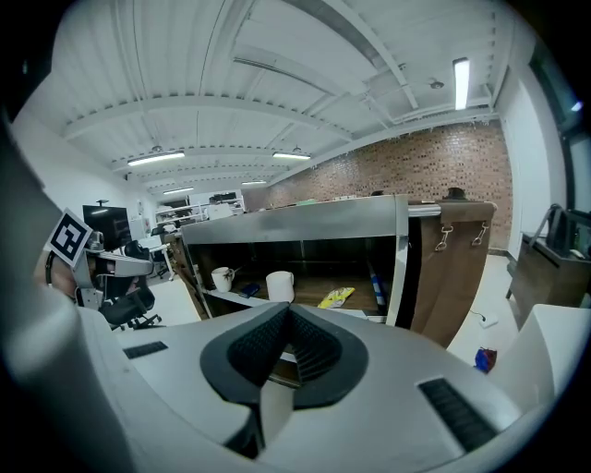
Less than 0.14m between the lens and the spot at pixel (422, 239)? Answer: no
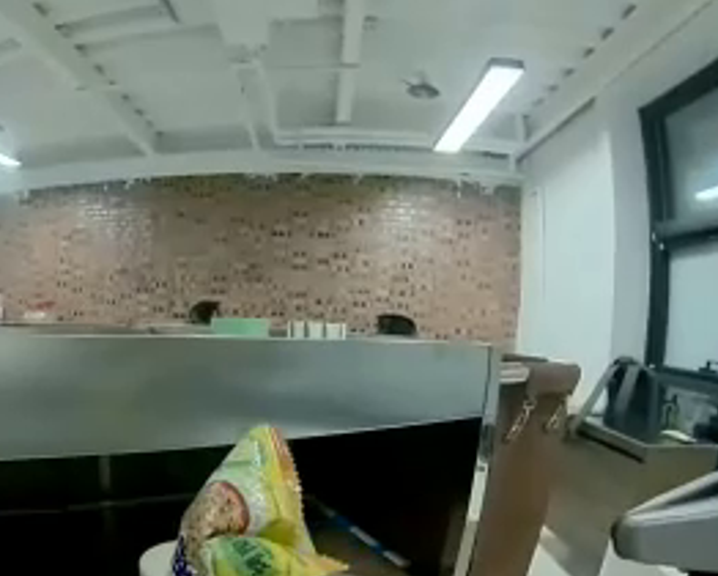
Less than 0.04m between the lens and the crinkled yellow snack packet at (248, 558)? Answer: no
